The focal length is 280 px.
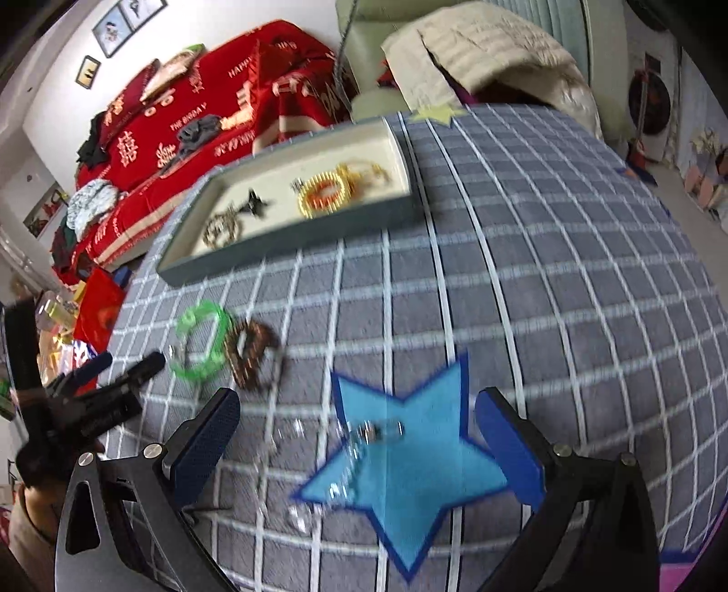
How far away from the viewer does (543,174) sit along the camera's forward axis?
22.8 cm

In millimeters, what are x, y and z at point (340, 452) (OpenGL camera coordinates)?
(-9, -83, -150)

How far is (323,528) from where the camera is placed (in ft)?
0.413

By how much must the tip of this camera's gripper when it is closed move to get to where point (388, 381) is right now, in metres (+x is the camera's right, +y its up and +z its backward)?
(0.019, -0.006, -0.037)

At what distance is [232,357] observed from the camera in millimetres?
193

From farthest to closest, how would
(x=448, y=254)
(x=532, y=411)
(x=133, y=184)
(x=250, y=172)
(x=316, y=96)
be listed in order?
(x=133, y=184) → (x=316, y=96) → (x=250, y=172) → (x=448, y=254) → (x=532, y=411)

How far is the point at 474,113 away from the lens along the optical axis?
1.112 ft

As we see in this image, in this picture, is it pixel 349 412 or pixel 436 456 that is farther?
pixel 349 412

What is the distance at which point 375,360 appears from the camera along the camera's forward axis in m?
0.176

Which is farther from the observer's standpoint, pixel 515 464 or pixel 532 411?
pixel 532 411

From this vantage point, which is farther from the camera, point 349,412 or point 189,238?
point 189,238

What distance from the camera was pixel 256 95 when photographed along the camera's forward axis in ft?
2.750

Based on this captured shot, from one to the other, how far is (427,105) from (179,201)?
3.715 feet

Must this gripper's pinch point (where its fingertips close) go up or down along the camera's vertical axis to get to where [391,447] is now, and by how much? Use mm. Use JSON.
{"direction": "down", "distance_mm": 41}

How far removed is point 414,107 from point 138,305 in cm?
68.0

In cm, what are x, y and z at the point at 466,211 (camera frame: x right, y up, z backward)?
(9.8, 8.9, -22.5)

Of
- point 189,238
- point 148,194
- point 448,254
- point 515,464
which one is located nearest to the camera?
point 515,464

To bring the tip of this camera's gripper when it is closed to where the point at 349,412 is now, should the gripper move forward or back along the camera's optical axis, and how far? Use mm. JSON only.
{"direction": "forward", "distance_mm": 33}

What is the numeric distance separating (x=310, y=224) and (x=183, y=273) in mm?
163

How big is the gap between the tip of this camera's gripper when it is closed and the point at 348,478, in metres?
0.061

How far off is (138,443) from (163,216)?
134.2 cm

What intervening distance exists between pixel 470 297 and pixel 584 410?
0.109 metres

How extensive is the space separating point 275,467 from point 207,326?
14.9 cm

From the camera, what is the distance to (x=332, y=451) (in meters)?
0.151

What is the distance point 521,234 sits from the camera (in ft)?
0.639

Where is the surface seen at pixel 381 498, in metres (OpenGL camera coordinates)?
(0.014, -0.103, -0.129)

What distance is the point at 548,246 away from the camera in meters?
0.182
